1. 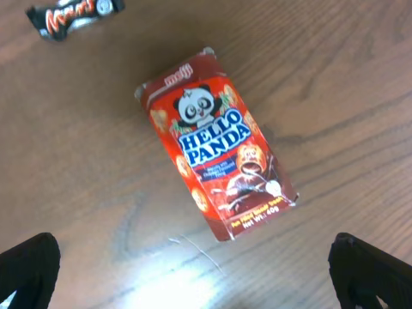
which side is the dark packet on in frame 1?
left
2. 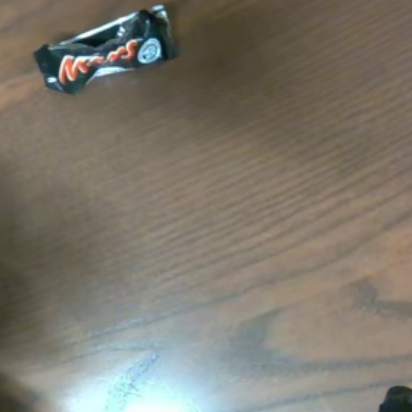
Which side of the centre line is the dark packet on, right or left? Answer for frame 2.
left
